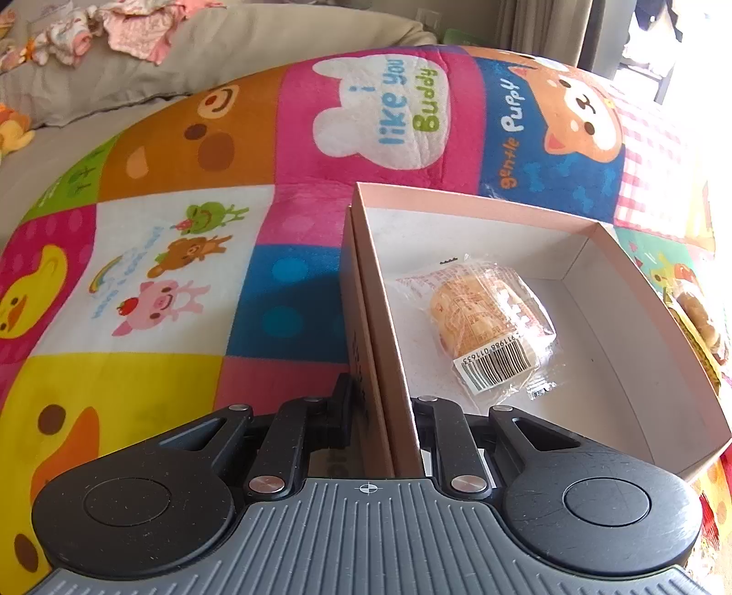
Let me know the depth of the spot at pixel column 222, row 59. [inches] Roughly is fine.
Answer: 26 inches.
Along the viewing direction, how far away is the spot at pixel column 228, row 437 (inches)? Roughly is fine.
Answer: 3 inches.
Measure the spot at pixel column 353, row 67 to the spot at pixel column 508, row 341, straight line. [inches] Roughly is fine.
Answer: 12 inches.
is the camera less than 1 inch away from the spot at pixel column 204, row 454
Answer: No.
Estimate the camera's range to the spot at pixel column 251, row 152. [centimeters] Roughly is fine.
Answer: 28 centimeters.
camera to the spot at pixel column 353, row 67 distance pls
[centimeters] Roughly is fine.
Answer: 28 centimeters.
